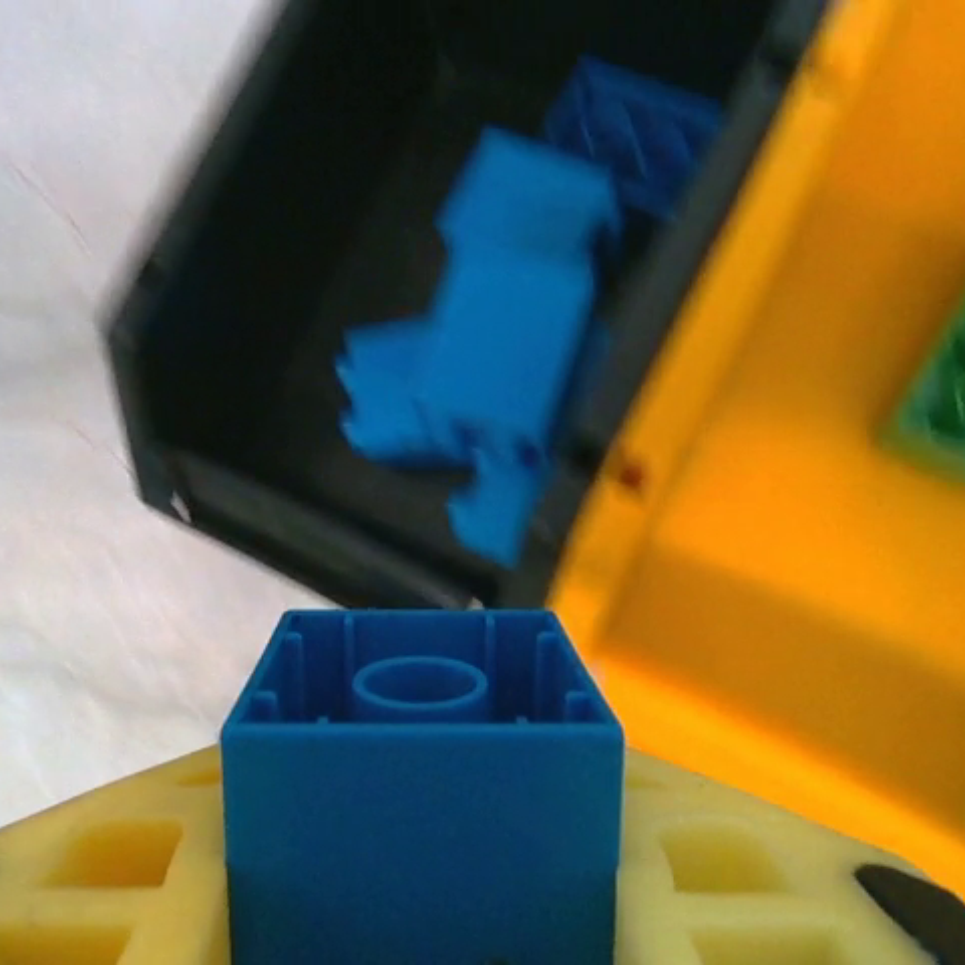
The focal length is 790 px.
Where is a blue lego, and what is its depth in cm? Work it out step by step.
Location: (423, 762)
Endpoints: (224, 788), (620, 788)
Span in pixels = 620 - 224 = 396 px
Physical span: about 3.0 cm
Distance = focal length * physical span / span in pixels = 790 * 3.0 / 396 = 6.0 cm
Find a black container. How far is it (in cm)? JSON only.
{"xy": [298, 240], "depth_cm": 22.4}
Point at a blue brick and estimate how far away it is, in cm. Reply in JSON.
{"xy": [614, 119], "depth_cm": 21.8}
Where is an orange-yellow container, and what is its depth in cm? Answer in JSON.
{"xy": [815, 622], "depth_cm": 20.6}
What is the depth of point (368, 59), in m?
0.216
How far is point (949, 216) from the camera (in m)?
0.203
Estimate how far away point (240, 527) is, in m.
0.214
